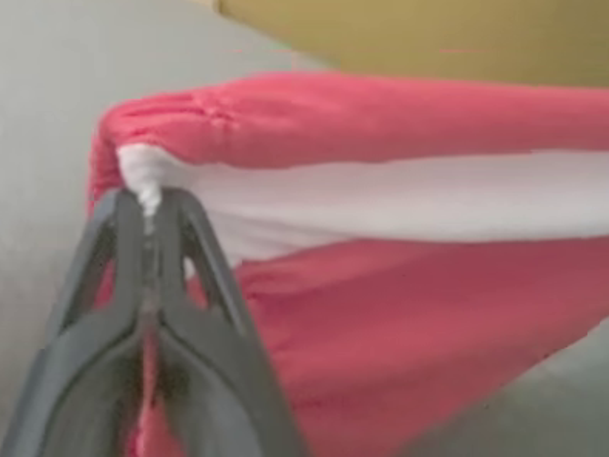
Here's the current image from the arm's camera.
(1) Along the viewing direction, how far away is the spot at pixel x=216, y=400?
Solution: 0.076 m.
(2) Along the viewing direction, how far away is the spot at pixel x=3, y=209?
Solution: 0.448 m.
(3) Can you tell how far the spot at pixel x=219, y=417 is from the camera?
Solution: 0.074 m.
